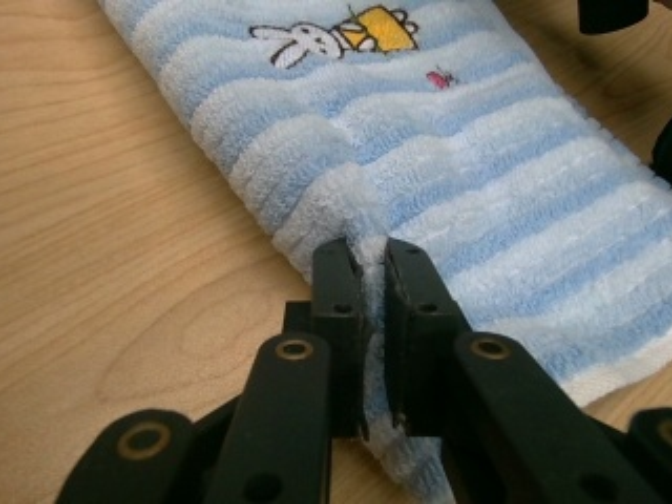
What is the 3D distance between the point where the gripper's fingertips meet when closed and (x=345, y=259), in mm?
23

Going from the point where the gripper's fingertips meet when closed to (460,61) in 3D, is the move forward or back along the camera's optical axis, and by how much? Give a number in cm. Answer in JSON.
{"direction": "forward", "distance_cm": 3.6}

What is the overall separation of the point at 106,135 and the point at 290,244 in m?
0.07

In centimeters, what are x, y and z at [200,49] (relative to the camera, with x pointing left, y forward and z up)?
(3.2, 10.6, 4.8)

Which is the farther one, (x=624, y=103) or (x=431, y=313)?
(x=624, y=103)

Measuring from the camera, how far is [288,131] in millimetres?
99

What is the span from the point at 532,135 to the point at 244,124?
8.3cm

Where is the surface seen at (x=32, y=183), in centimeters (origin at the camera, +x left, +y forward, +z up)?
(8.1, 11.7, 1.8)

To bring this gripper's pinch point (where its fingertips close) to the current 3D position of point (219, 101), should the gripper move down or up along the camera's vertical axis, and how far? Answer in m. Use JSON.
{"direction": "up", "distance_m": 0.040}

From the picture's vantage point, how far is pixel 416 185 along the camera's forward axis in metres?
0.11

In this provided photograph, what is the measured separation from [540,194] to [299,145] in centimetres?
6.7

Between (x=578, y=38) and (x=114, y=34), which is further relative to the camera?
(x=578, y=38)

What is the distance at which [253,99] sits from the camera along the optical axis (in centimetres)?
10.1

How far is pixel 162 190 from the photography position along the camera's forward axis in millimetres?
125

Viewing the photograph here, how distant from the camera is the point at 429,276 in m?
0.09

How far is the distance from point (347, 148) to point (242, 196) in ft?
0.09

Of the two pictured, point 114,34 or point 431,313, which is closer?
point 431,313

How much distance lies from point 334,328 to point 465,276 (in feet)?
0.14

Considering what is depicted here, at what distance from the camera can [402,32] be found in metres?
0.15

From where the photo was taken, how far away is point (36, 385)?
0.10m

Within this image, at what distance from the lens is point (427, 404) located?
0.08 meters

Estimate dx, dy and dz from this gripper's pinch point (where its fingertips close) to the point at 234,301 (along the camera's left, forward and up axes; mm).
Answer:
(32, 2, -6)

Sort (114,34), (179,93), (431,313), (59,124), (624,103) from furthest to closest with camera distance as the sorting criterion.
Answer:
1. (624,103)
2. (114,34)
3. (59,124)
4. (179,93)
5. (431,313)

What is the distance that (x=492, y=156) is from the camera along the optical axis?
125 millimetres

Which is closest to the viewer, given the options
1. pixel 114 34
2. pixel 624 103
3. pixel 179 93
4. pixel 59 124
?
pixel 179 93

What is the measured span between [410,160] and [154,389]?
8.0 centimetres

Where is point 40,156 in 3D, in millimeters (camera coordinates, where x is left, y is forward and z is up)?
(81, 121, 26)
